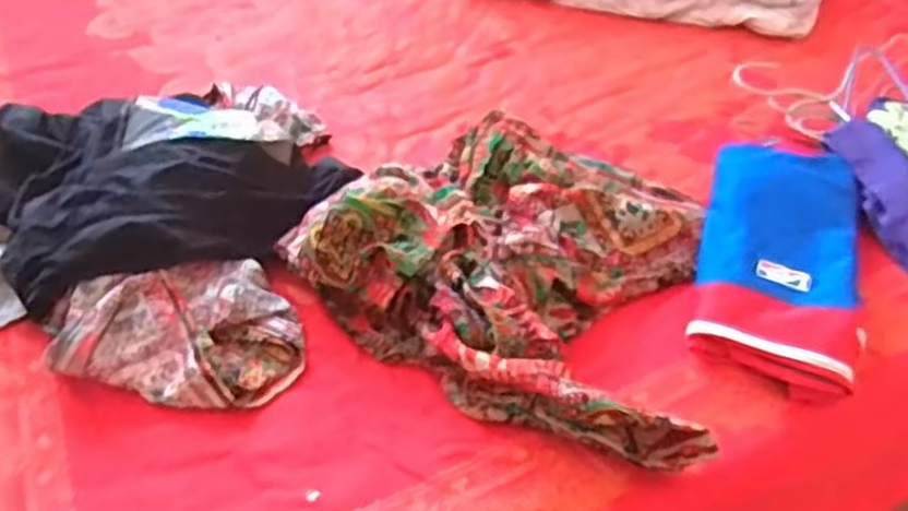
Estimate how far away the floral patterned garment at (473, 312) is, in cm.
70.4
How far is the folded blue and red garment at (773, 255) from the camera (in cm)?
73.1
